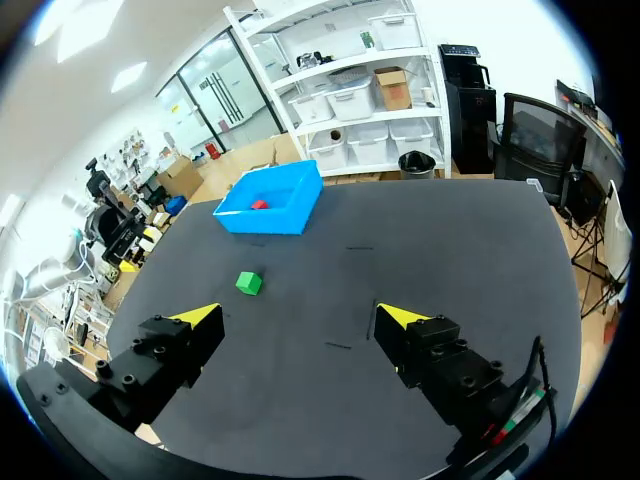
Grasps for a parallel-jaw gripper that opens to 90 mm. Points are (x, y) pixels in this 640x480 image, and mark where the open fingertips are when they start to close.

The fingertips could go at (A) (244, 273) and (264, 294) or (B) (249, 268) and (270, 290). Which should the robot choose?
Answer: A

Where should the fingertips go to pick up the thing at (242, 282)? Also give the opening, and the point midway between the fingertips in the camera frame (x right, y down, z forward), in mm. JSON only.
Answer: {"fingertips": [[243, 304], [260, 267]], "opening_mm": 79, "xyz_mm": [-101, 94, 364]}

